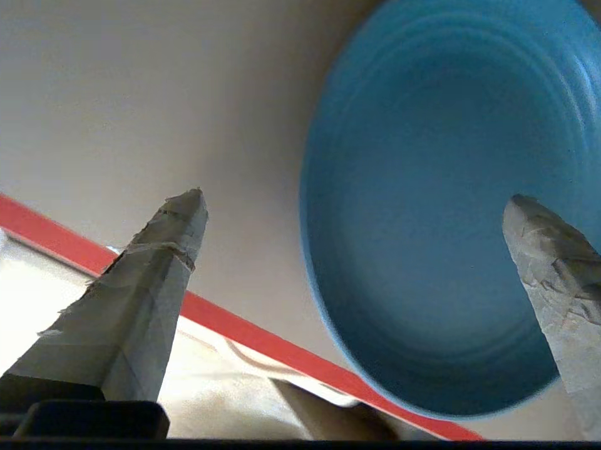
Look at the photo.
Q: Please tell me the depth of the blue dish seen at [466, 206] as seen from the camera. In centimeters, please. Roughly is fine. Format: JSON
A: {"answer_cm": 20}
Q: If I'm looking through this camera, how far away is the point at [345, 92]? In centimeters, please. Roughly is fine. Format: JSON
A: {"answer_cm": 15}
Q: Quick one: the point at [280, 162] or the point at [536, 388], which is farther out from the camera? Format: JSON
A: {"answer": "point at [536, 388]"}
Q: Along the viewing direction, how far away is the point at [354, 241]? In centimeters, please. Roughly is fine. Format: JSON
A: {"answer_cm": 17}
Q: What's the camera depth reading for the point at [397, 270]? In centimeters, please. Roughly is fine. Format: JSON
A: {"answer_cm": 18}
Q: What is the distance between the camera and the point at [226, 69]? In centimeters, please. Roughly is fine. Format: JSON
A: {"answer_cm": 15}
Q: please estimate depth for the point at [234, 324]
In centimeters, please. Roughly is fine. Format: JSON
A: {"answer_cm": 16}
